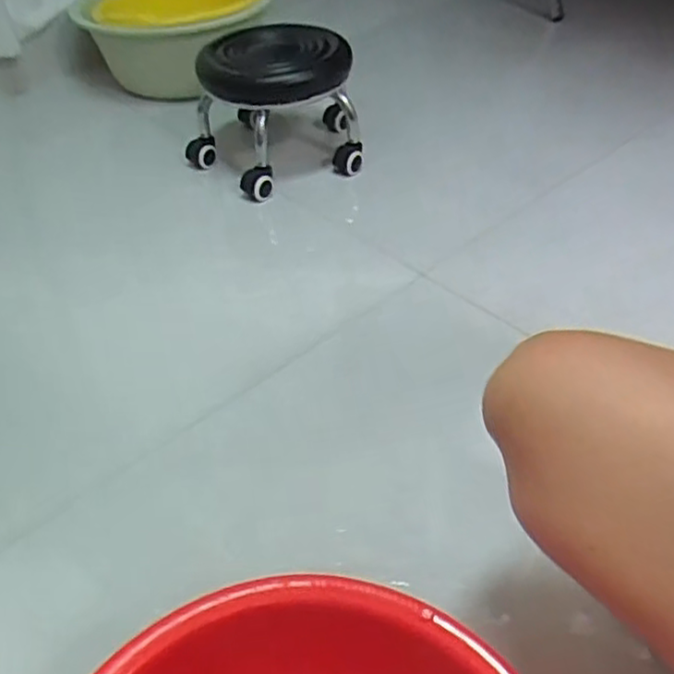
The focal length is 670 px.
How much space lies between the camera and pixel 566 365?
1.393ft

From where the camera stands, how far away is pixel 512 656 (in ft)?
2.014

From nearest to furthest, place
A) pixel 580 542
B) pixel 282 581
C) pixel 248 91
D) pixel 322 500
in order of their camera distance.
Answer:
pixel 580 542, pixel 282 581, pixel 322 500, pixel 248 91

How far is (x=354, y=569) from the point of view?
2.282 feet

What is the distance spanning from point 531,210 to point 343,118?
0.449 meters

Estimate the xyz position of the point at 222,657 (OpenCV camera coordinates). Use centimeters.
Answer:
(-9.0, 25.4, 53.1)

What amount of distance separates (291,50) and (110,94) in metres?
0.609

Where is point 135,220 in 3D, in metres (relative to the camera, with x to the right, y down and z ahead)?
(-0.399, -0.231, 1.325)

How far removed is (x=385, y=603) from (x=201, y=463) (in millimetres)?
315

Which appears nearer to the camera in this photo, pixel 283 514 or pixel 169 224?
pixel 283 514

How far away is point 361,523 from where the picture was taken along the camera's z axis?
734 mm

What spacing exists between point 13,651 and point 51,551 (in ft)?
0.322

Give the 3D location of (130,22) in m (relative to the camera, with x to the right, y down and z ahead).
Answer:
(-0.427, -0.651, 1.387)

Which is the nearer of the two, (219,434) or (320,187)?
(219,434)

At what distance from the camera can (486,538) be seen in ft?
2.315

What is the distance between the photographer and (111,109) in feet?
5.182

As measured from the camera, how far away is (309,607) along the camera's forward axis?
21.29 inches

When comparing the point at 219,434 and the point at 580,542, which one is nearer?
the point at 580,542

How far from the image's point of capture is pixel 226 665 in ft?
1.747

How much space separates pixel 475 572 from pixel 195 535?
0.295m

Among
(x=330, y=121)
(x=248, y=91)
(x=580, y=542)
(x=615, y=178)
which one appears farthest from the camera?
(x=330, y=121)

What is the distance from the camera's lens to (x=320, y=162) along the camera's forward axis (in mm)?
1344

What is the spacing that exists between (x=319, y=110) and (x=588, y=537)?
1.247 m
